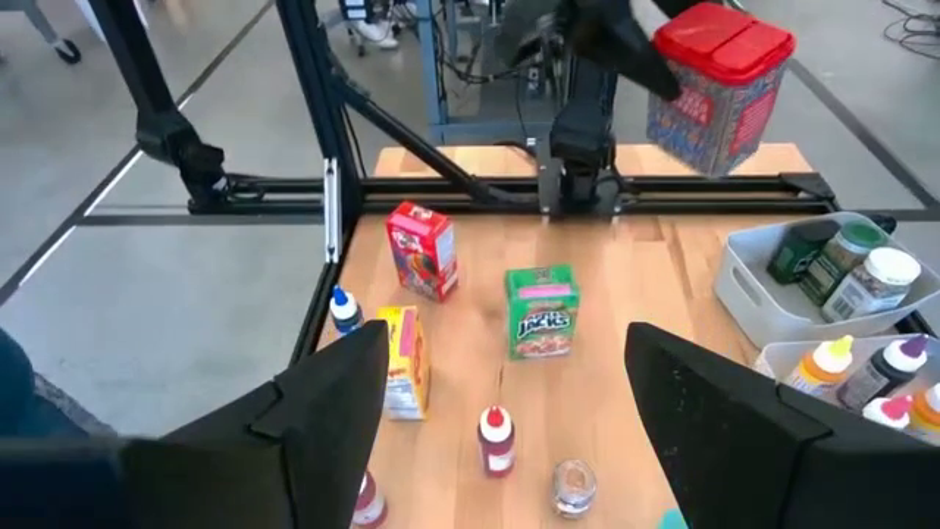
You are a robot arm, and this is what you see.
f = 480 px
How far should the end effector advance along its axis to be level with the small red sauce bottle at pixel (497, 431)?
[A] 9.6 inches
[B] 18.3 inches
[A] 9.6 inches
Given the wrist camera frame, should the end effector be moved up or down to point directly at the small red sauce bottle at pixel (497, 431)?
[A] up
[B] down
[B] down
